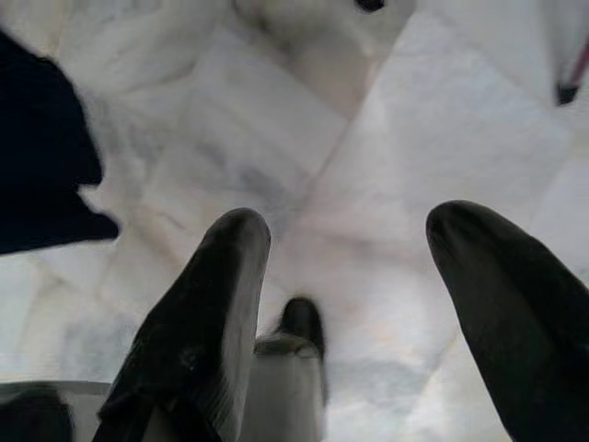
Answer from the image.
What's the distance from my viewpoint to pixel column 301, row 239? 60.1 cm
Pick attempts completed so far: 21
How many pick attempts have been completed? 21 pick attempts have been completed so far.
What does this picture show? A blurry view past two black gripper fingers down to a pale, veined marble-like surface, with a dark navy item at the left edge and a few small dark objects partly in view.
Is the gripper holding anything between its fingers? No, nothing.
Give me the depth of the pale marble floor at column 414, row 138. 57.7 cm
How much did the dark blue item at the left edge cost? Can't tell from the photo.
